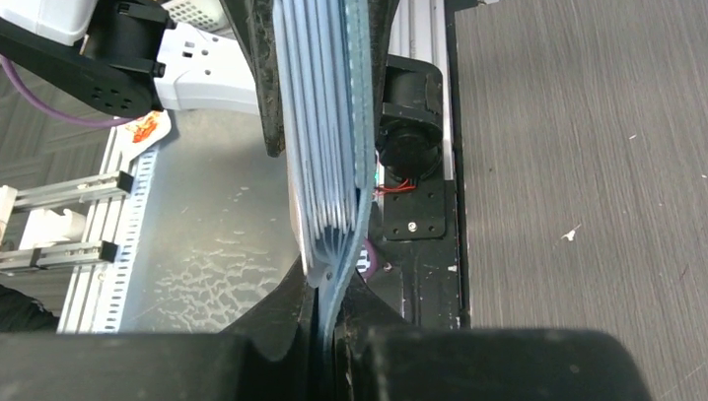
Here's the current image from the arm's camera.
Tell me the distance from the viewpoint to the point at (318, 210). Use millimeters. 82 mm
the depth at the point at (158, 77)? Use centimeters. 34.1 cm
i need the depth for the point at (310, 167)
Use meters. 0.080 m
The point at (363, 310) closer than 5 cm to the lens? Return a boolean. False
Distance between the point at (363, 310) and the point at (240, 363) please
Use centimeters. 5.6 cm
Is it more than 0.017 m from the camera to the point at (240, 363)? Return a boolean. True
